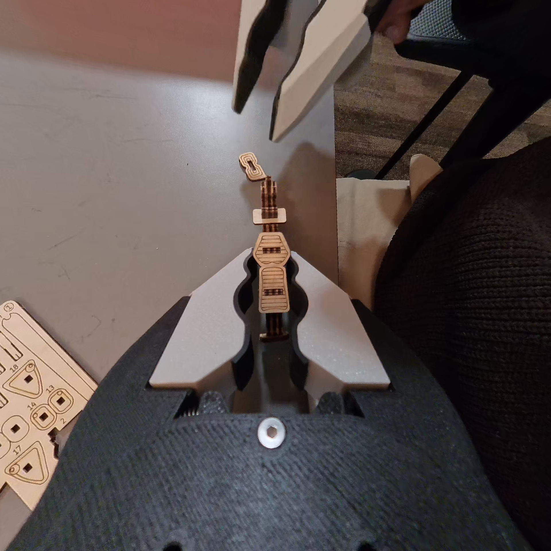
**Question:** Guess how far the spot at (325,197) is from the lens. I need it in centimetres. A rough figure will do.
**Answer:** 18

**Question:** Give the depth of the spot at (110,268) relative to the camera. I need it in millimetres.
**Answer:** 144

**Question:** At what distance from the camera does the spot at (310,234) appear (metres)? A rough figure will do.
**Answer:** 0.17

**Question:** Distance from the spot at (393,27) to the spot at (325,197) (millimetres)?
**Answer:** 108

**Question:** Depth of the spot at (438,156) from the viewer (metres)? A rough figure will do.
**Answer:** 1.16

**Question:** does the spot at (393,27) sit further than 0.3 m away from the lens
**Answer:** no

